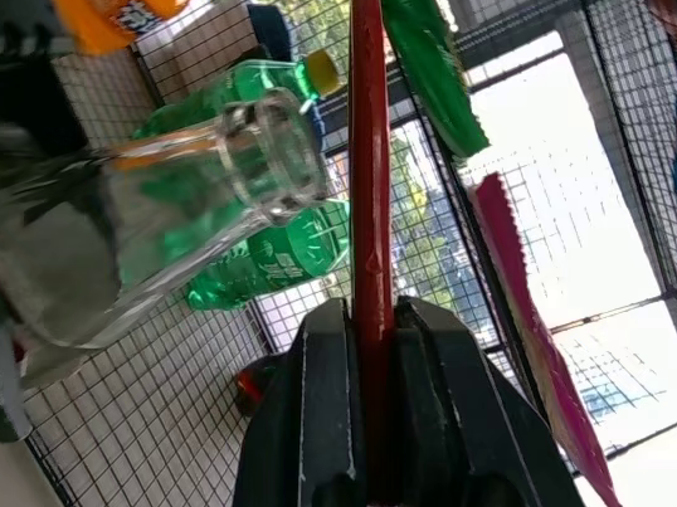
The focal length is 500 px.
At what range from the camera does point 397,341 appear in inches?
3.06

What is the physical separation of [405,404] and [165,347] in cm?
30.0

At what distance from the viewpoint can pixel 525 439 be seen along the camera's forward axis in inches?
2.45

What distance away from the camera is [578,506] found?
0.058 meters

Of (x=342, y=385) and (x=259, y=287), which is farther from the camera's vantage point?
(x=259, y=287)

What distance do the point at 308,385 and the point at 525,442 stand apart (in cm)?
2.8

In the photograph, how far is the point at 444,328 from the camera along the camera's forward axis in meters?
0.078

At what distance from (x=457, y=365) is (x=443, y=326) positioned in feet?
0.033

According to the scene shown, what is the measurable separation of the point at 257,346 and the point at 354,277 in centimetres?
40.4

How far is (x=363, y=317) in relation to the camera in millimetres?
81

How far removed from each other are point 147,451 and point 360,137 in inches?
9.74

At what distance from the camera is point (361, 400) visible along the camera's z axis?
2.95 inches

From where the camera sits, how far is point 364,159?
0.299ft

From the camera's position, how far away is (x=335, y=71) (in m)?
0.363

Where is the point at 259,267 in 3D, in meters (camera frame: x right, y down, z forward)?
(-0.059, 0.010, 0.370)

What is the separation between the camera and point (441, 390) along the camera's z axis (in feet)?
0.222

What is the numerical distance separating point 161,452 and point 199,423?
0.180 ft

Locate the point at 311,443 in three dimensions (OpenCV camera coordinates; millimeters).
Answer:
(-3, 23, 60)

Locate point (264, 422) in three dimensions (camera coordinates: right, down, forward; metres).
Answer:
(-0.010, 0.022, 0.064)
